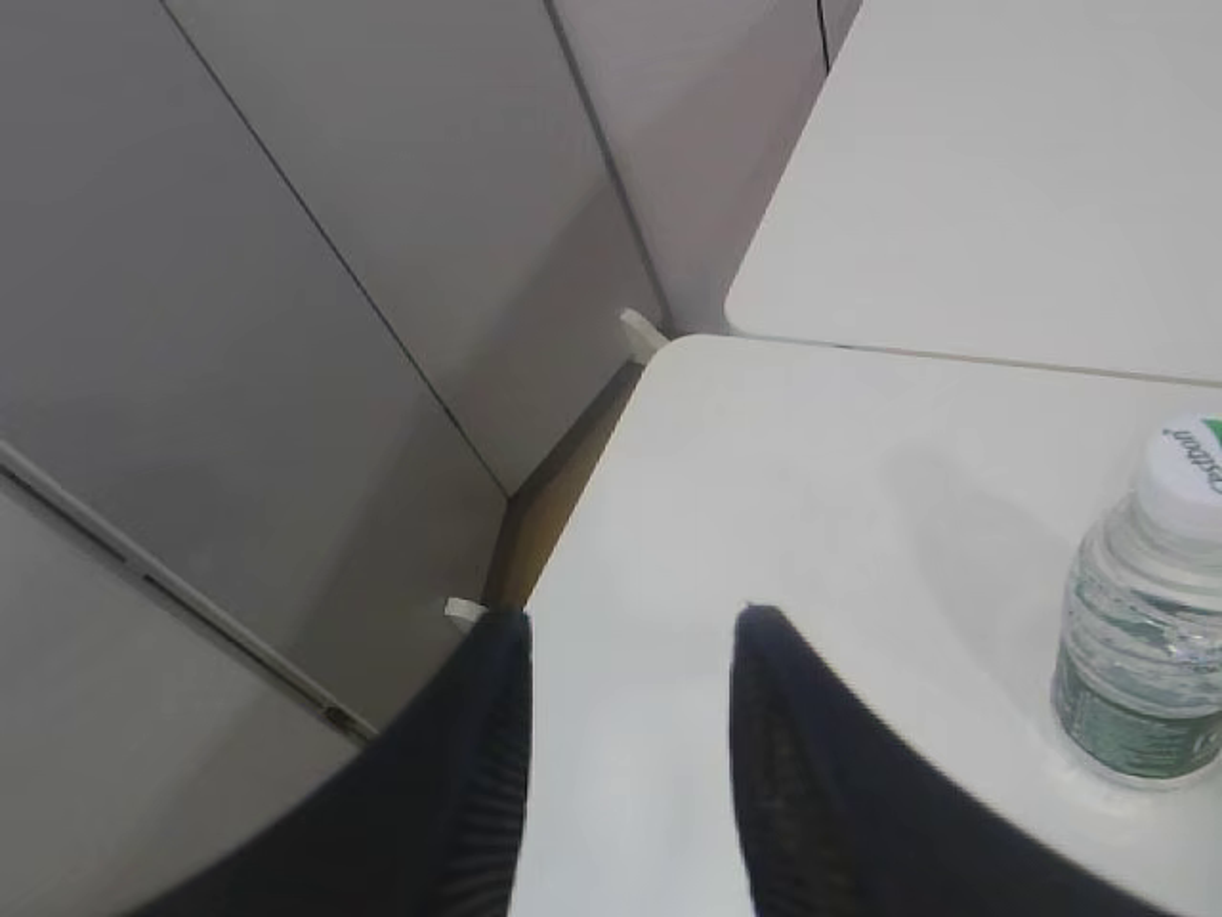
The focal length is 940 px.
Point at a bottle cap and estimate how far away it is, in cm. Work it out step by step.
Location: (1180, 469)
Opposite edges: (1179, 419), (1179, 535)
Apparent size = 535 − 419 = 116 px
Real size ≈ 3.1 cm
Distance = focal length × real size / apparent size = 940 × 3.1 / 116 = 25.1 cm
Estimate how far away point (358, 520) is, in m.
1.072
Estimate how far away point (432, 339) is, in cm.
118.3
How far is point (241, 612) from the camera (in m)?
0.900
